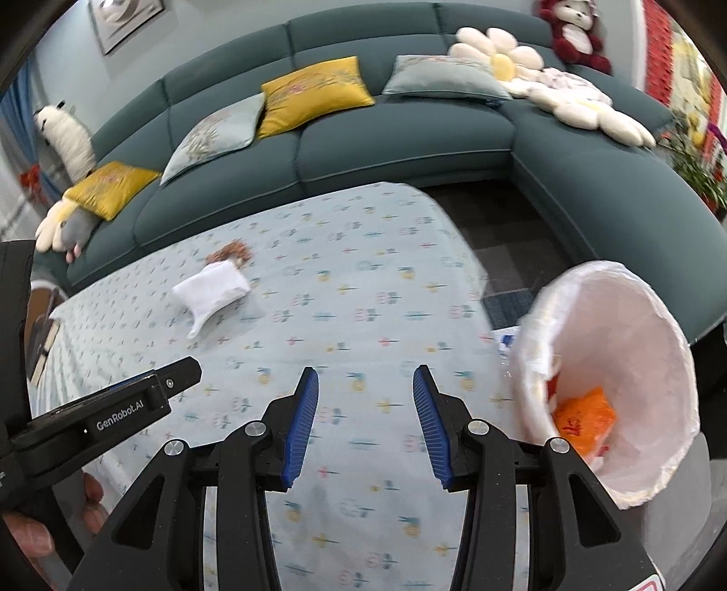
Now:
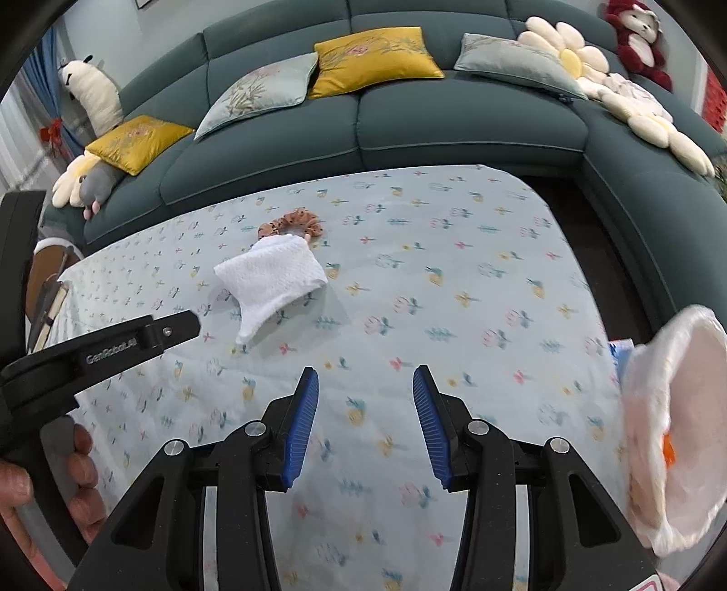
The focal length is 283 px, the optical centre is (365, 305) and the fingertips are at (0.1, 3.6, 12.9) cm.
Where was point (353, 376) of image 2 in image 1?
[262, 353]
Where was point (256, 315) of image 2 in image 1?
[201, 319]
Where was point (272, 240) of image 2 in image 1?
[212, 265]
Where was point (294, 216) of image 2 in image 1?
[231, 246]
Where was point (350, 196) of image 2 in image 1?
[272, 225]
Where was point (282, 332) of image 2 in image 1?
[220, 329]
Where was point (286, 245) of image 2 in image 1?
[219, 267]
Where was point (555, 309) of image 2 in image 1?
[422, 287]
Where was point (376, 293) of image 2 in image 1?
[282, 294]
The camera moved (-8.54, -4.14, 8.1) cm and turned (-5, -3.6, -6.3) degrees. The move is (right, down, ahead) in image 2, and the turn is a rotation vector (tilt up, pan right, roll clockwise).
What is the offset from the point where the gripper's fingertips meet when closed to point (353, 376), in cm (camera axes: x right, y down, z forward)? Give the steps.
In image 1: (262, 353)
Lens distortion: too large to triangulate
Depth ≈ 21.5 cm
Right of the camera = (x − centre x) × depth ÷ focal length = (353 − 365) × 21.5 ÷ 283 = -0.9 cm
Down from the camera = (y − centre y) × depth ÷ focal length = (376 − 305) × 21.5 ÷ 283 = 5.4 cm
From the fingertips = (right, down, depth) − fingertips = (-0.9, 5.4, 21.5) − (0.1, 3.6, 12.9) = (-1.0, 1.8, 8.6) cm
If I closed now, would that point be between the fingertips? no
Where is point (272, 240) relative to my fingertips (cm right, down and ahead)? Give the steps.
In image 1: (212, 265)
Lens distortion: too large to triangulate
Depth ≈ 27.9 cm
Right of the camera ≈ -9.8 cm
Down from the camera ≈ -6.9 cm
From the fingertips = (right, down, depth) − fingertips = (-9.8, -6.9, 27.9) − (0.1, 3.6, 12.9) = (-9.9, -10.5, 15.0) cm
If I closed now, would that point be between the fingertips? no
